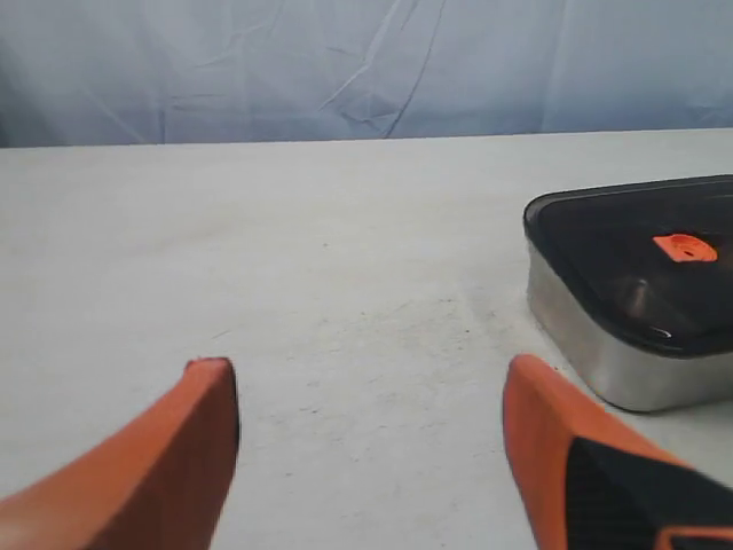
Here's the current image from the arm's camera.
How far should the end effector advance along its axis to be level with the lunch box seen at 596,360? Use m.
Answer: Roughly 0.195m.
sideways offset the lunch box seen at 596,360 vs gripper
Use m.
Answer: Right by 0.137m.
